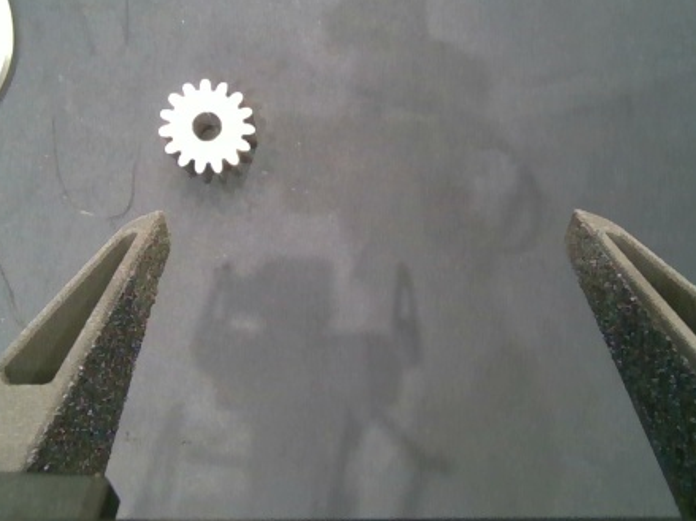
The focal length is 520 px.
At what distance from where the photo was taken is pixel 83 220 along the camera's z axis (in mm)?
286

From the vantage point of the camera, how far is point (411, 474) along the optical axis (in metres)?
0.311

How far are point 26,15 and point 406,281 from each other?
0.885 feet

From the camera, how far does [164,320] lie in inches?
11.52

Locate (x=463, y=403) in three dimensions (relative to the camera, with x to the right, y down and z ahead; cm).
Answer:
(6.9, 8.5, 31.4)

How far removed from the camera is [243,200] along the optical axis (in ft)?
0.975

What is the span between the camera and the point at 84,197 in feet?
0.939

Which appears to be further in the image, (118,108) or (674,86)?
(674,86)

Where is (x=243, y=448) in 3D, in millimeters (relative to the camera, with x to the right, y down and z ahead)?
(-62, 110, 299)

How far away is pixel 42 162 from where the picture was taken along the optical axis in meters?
0.283

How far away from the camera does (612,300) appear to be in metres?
0.108

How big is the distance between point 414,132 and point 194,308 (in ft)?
0.546

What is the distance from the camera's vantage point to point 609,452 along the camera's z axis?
32.6 centimetres

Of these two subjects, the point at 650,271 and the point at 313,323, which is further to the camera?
the point at 313,323

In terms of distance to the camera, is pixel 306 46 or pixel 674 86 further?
pixel 674 86

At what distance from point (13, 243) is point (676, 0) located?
0.428m
